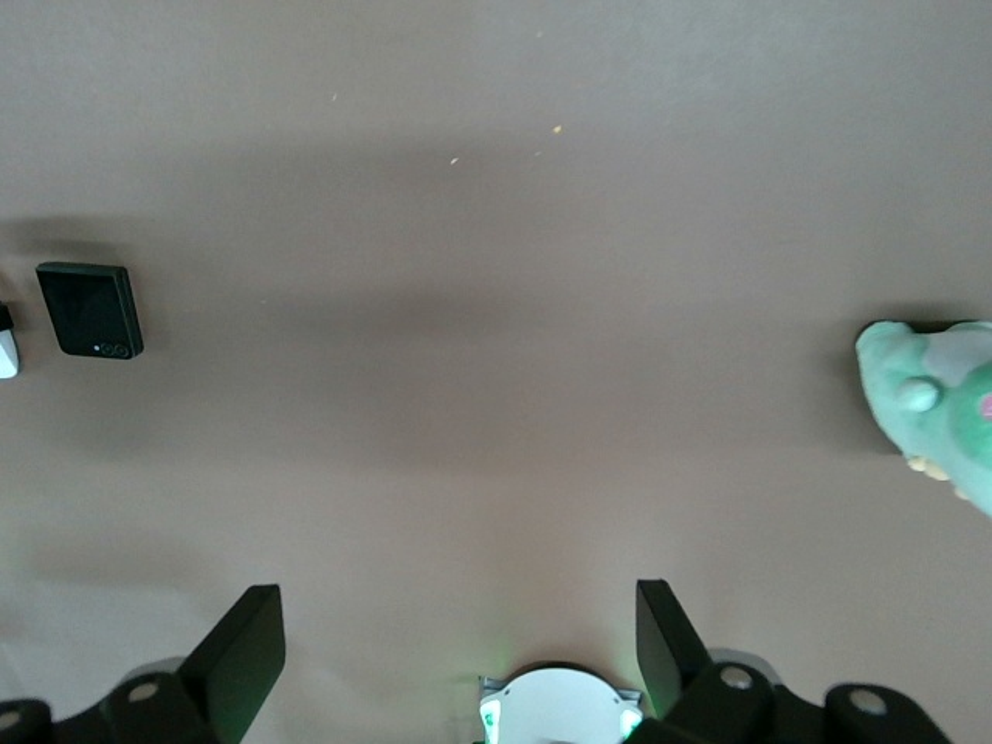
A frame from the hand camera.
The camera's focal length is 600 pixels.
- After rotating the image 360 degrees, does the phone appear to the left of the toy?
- yes
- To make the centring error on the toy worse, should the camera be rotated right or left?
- left
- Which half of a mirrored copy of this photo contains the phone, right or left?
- right
